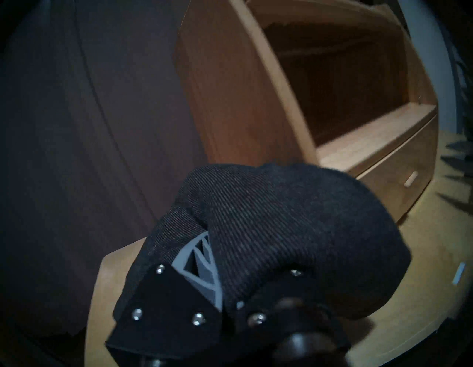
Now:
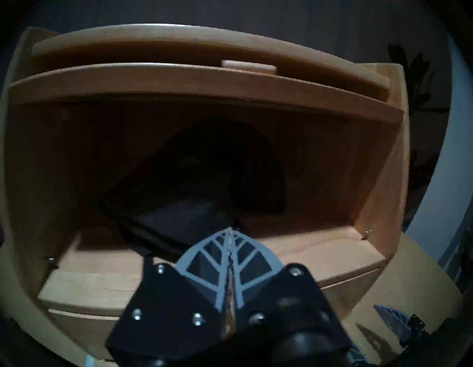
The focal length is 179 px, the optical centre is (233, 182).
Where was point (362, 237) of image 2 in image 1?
[418, 103]
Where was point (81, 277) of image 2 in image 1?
[328, 157]
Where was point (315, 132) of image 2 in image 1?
[349, 60]
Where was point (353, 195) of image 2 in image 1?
[399, 83]
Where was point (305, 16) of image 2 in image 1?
out of view
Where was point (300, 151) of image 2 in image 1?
[342, 80]
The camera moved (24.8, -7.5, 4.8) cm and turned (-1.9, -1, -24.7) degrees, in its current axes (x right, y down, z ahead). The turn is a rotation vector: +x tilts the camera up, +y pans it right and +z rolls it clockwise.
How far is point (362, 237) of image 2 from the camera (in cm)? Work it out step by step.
Same point in image 1: (418, 103)
Lens distortion: too large to triangulate
Depth ≈ 22.8 cm
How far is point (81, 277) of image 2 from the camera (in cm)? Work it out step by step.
Same point in image 1: (328, 157)
Lens distortion: too large to triangulate
Depth ≈ 13.7 cm
